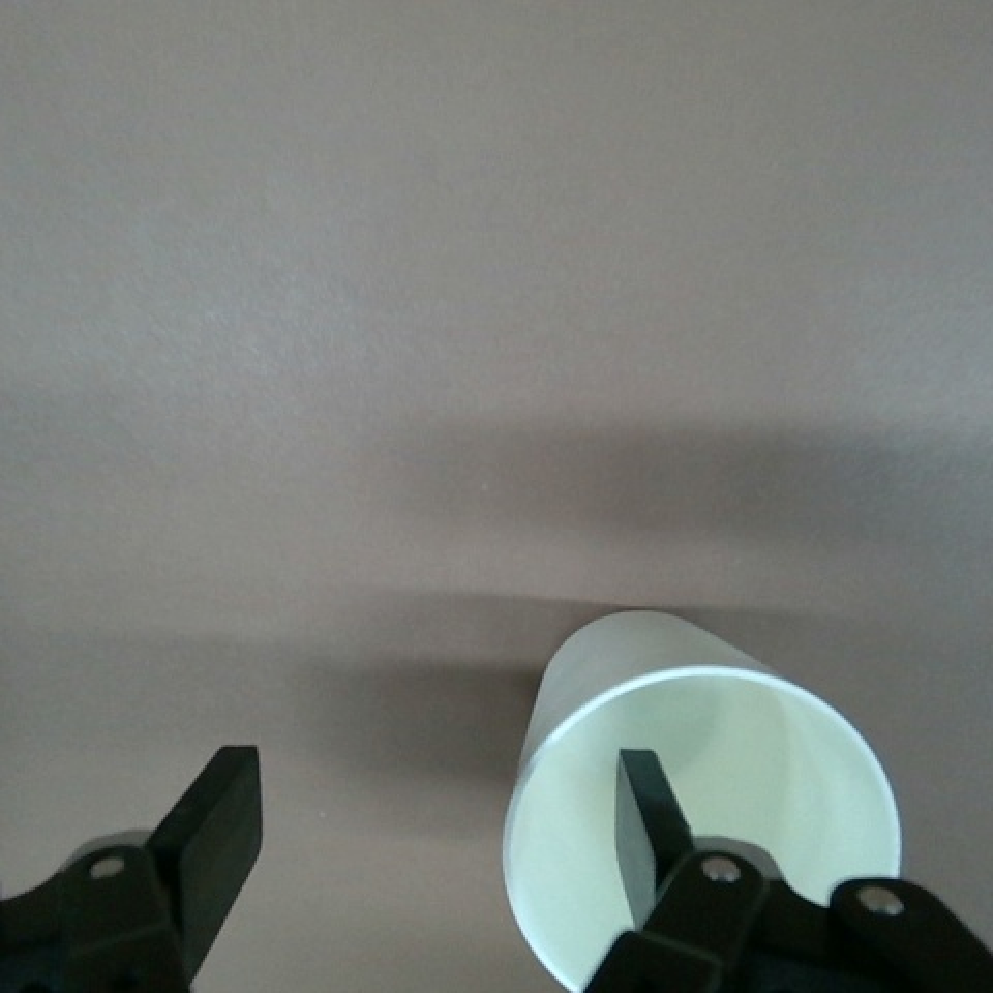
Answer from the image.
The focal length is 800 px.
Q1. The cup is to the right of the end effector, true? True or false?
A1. True

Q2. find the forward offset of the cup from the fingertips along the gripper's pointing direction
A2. 0.044 metres

